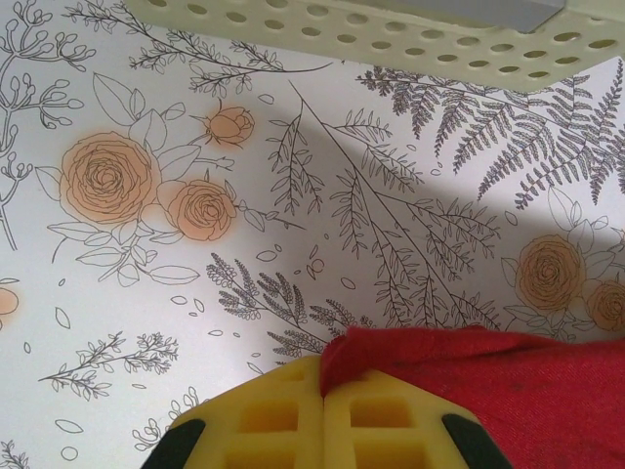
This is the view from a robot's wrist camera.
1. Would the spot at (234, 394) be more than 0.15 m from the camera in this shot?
No.
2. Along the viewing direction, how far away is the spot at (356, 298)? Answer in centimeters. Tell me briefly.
Looking through the camera, the spot at (356, 298) is about 17.8 cm away.
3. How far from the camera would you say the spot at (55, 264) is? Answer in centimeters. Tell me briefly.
From the lens, the spot at (55, 264) is about 15.7 cm away.
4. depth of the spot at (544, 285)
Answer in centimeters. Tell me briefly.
Seen from the camera, the spot at (544, 285) lies at a depth of 19.4 cm.
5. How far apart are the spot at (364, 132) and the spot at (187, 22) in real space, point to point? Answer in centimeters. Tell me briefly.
Straight-line distance, the spot at (364, 132) to the spot at (187, 22): 8.8 cm.
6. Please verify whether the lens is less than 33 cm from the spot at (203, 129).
Yes.
